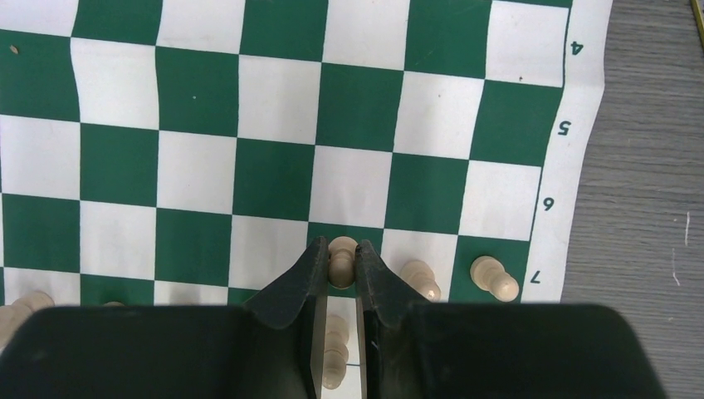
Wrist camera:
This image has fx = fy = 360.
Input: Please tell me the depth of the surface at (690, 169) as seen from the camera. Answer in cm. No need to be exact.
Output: Looks like 18 cm.
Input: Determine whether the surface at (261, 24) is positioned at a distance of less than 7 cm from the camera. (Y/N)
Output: N.
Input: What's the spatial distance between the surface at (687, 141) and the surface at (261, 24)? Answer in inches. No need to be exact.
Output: They're about 8 in apart.
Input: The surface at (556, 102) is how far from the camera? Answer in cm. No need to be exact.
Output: It's about 17 cm away.
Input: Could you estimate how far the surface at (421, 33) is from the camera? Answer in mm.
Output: It's roughly 162 mm from the lens.
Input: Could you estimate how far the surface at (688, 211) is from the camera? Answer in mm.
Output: Looks like 178 mm.
